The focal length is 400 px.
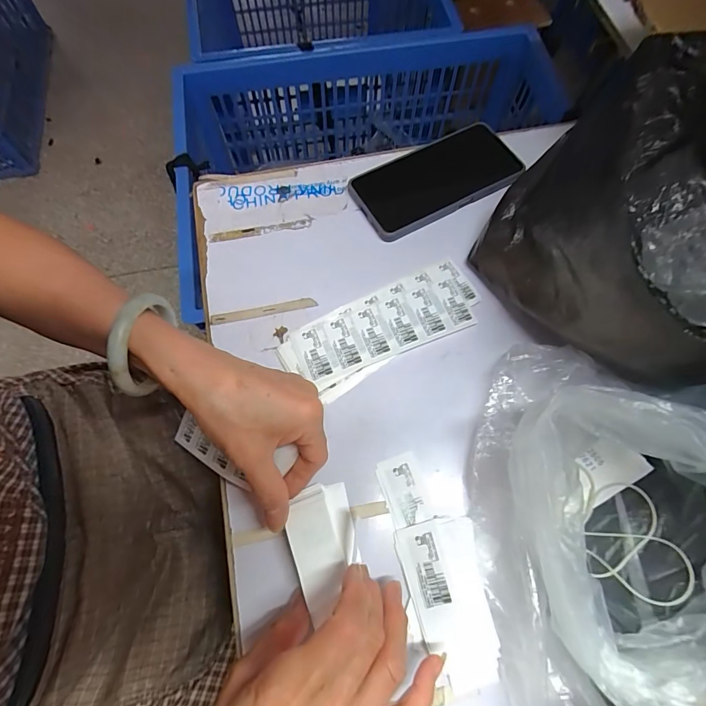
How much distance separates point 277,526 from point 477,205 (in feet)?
1.115

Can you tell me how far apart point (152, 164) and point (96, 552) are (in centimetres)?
149.8

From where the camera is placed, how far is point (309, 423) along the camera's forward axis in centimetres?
24.9

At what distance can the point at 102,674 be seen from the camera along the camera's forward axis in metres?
0.268

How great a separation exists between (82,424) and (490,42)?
1109mm

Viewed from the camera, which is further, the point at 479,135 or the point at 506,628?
the point at 479,135

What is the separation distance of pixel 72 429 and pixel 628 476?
41.8 cm

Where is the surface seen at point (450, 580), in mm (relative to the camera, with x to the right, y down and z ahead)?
(65, 151, 266)

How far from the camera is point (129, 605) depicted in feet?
0.930

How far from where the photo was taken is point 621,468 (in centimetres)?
28.3

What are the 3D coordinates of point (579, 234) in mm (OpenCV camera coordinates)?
(143, -75, 249)

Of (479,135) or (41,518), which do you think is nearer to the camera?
(41,518)

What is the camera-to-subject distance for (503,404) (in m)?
0.300

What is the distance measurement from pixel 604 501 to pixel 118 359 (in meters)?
0.338

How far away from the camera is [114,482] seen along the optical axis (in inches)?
11.80

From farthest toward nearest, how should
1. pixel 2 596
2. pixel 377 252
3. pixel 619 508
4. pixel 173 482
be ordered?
pixel 377 252 > pixel 173 482 > pixel 619 508 > pixel 2 596

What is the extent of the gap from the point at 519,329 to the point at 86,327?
32.4 cm

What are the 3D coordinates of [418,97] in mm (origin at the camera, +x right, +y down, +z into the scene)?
(171, -660, 1011)

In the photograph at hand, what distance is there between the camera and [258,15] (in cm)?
139.2

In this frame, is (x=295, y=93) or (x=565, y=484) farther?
(x=295, y=93)

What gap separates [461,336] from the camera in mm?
338

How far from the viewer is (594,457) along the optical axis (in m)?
0.292

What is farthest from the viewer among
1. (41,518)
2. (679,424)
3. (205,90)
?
(205,90)
